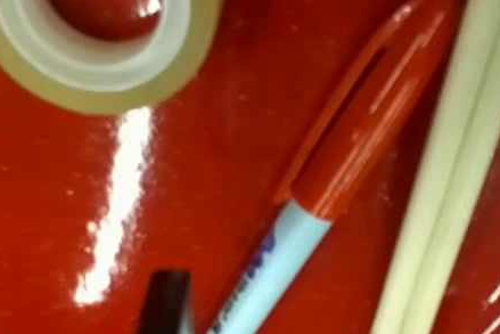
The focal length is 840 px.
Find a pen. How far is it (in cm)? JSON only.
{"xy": [391, 70], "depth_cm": 16.1}
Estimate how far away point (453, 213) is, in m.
0.172
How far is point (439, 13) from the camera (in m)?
0.155
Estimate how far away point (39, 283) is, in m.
0.200
